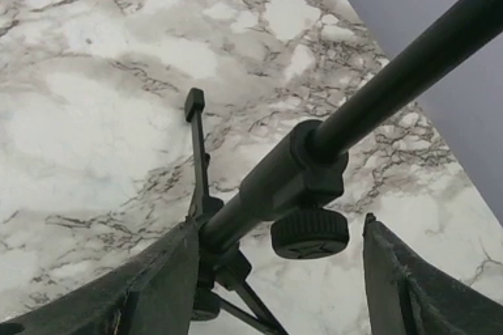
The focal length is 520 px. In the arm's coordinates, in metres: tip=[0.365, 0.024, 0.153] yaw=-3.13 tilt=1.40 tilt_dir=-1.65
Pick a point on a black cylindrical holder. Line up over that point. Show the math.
Black cylindrical holder: pixel (288, 181)
Going straight down, the gripper lands at: (280, 235)
Gap right in the picture ≈ -0.003 m
Gap up in the picture ≈ 0.012 m
Picture right, in the arm's axes = (cos(yaw), sin(yaw)) = (cos(-3.13), sin(-3.13)) = (-1.000, -0.012)
Picture up, in the arm's axes = (-sin(yaw), cos(yaw)) = (0.012, -1.000)
Move = gap right * picture right + gap up * picture up = -0.003 * (-1.000, -0.012) + 0.012 * (0.012, -1.000) = (0.003, -0.012) m
Target = tip + move = (0.365, 0.024) + (0.003, -0.012) = (0.368, 0.012) m
Length of the move = sqrt(0.003^2 + (-0.012)^2) = 0.012 m
Lined up before the move (within 0.02 m)? 0.012 < 0.02, so yes
